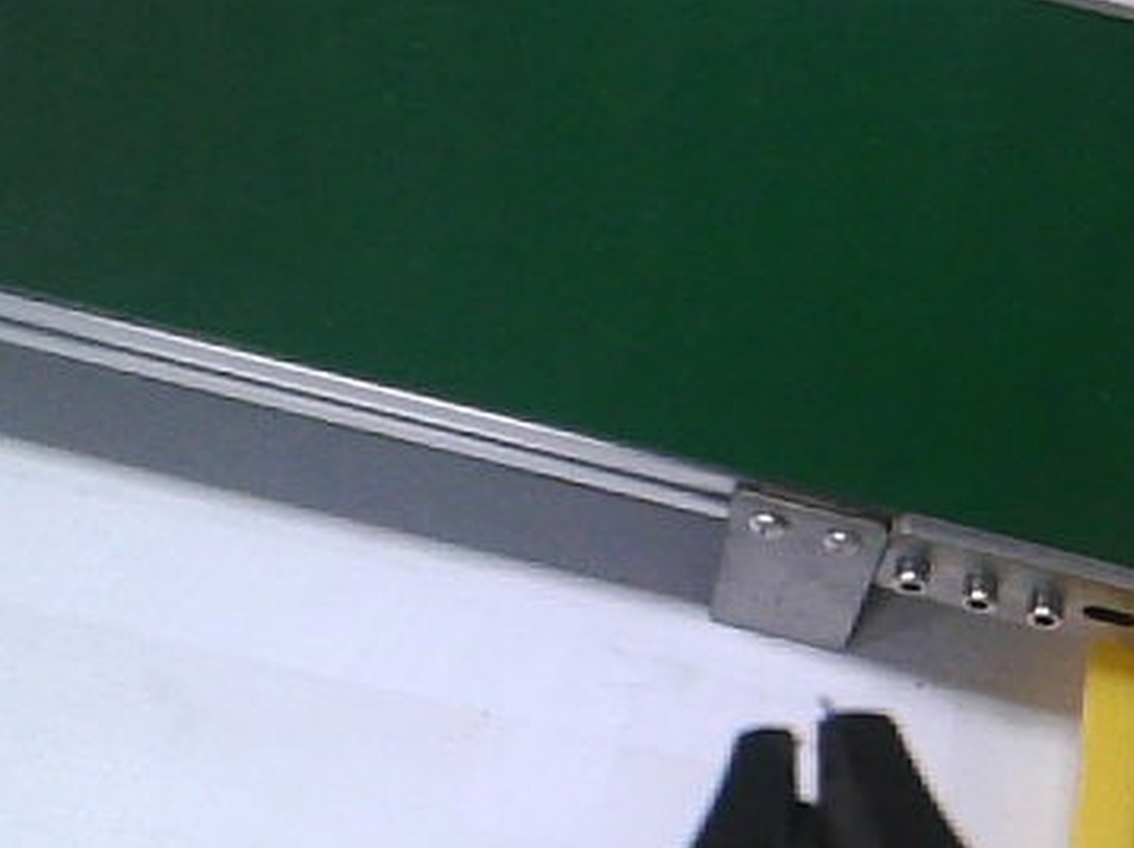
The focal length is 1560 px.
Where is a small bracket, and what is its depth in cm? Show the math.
Position in the image: (798, 563)
Edges: (725, 551), (869, 587)
Size in pixels = sqrt((869 - 725)^2 + (587 - 551)^2) = 148 px
Real size: about 3.3 cm
Distance = focal length * real size / size in pixels = 1560 * 3.3 / 148 = 34.8 cm
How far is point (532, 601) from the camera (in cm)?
37.4
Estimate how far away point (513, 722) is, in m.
0.360
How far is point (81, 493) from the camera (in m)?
0.374
